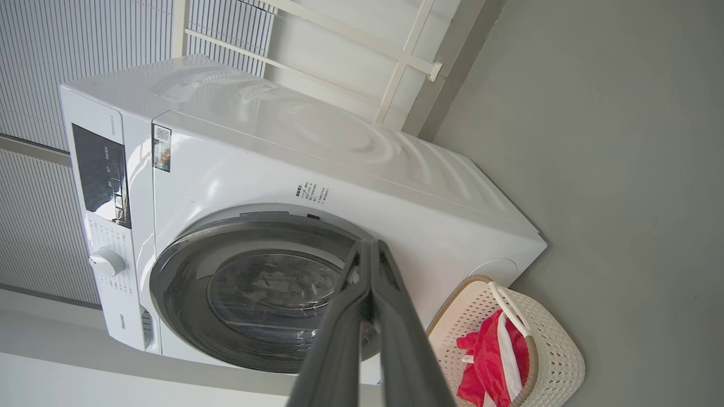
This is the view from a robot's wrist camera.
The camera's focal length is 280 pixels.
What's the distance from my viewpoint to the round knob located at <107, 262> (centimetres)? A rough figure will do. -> ~48 centimetres.
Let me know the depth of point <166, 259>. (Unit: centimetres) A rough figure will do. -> ~43 centimetres.
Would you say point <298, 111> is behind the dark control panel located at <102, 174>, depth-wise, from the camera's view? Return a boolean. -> True
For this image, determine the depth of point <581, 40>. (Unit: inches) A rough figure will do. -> ~23 inches.
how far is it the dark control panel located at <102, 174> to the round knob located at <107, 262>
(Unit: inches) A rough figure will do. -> ~7 inches.
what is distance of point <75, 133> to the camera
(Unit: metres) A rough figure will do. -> ~0.38 metres.
